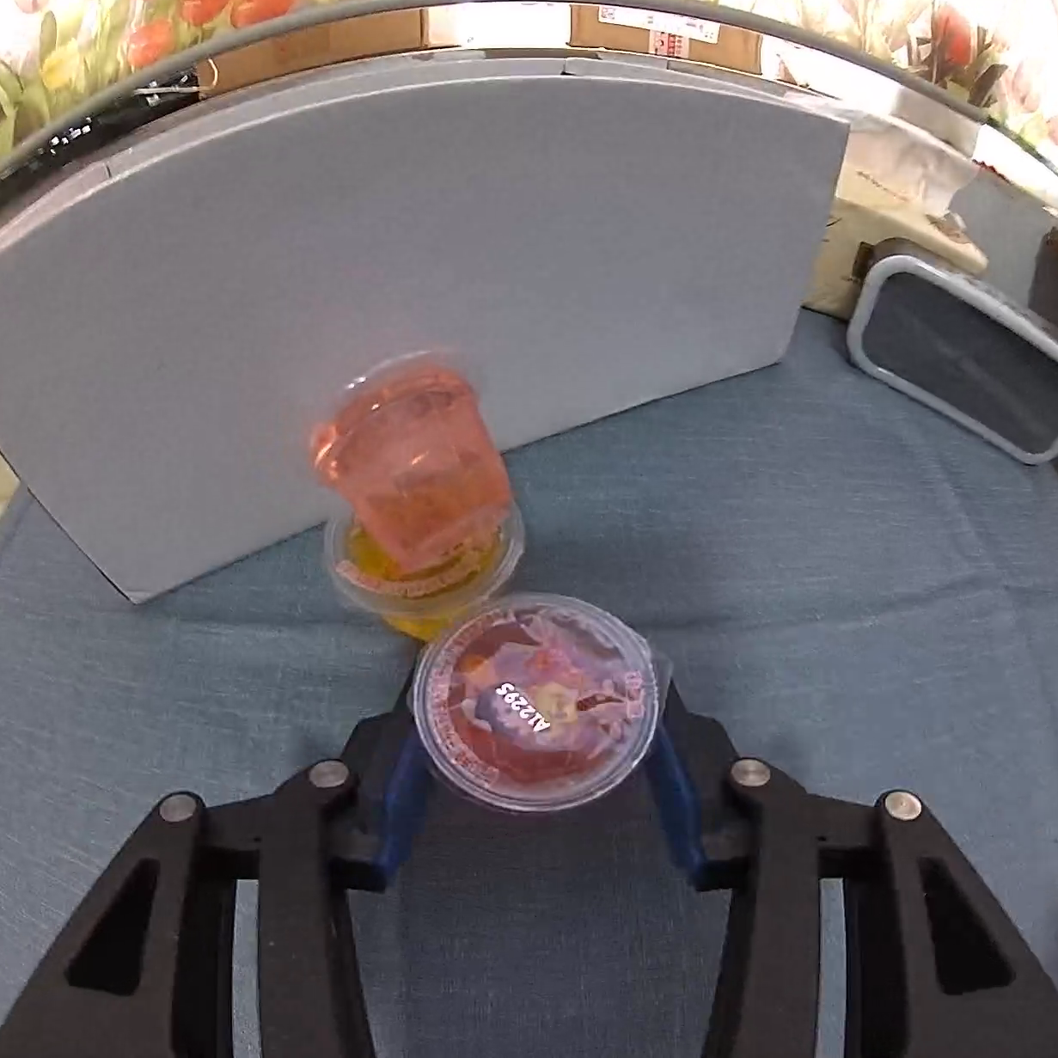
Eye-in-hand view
Is the red jelly cup at (538,702) under 3 cm across? No.
In image coordinates, must the white box at (604,233) move up or down to reach the red jelly cup at (538,702)? Down.
